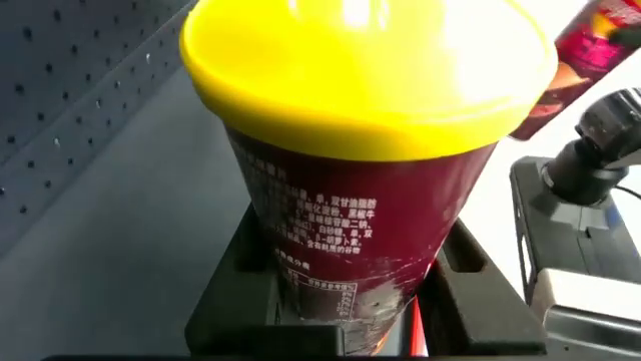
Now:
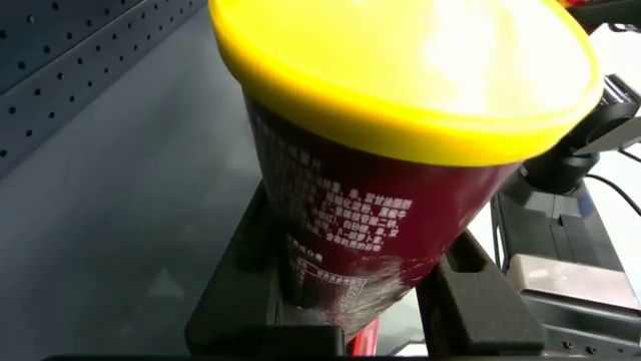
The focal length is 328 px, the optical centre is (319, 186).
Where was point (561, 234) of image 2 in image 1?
[589, 247]
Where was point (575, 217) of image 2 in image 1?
[602, 229]
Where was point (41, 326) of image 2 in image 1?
out of view
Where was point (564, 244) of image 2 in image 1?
[592, 257]
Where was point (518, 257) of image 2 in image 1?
[546, 271]
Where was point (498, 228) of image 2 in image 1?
[523, 240]
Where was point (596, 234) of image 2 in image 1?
[624, 246]
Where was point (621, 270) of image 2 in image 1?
out of view
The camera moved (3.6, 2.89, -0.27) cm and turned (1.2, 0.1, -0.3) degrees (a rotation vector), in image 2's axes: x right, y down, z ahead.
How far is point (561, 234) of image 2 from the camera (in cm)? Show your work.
Same point in image 1: (589, 247)
Lens distortion: small
With the camera's turn undone = (589, 247) rotated by (-1.2, -0.1, 0.3) degrees = (589, 255)
Parallax in x = 589 − 561 = 28 px
Pixels from centre = 589 − 319 = 270 px
Depth = (focal length × move right − pixels from centre × move ahead) / parallax = (328 × 3.6 − 270 × (-0.27)) / 28 = (1180.8 − (-72.9)) / 28 = 1253.7 / 28 = 44.8 cm
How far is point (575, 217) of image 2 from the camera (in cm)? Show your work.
Same point in image 1: (602, 229)
Lens distortion: small
With the camera's turn undone = (602, 229) rotated by (-1.2, -0.1, 0.3) degrees = (602, 237)
Parallax in x = 602 − 575 = 27 px
Pixels from centre = 602 − 319 = 283 px
Depth = (focal length × move right − pixels from centre × move ahead) / parallax = (328 × 3.6 − 283 × (-0.27)) / 27 = (1180.8 − (-76.41)) / 27 = 1257.21 / 27 = 46.6 cm
